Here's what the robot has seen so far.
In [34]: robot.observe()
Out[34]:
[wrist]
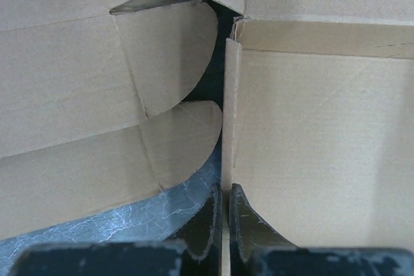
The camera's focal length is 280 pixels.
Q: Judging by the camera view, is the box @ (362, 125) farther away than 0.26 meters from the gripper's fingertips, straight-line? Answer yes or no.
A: No.
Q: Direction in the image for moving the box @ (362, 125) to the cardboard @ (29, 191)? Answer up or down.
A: Down.
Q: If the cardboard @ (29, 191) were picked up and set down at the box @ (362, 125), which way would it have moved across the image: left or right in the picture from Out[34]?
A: Right.
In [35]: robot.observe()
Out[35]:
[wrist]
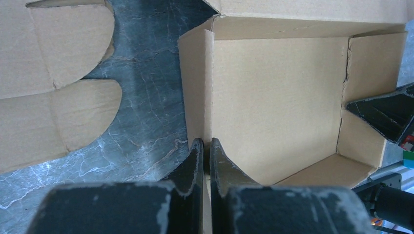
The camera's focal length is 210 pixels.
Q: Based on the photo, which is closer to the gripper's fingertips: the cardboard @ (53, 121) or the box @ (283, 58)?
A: The cardboard.
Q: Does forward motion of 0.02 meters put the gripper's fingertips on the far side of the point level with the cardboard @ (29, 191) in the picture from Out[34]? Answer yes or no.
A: Yes.
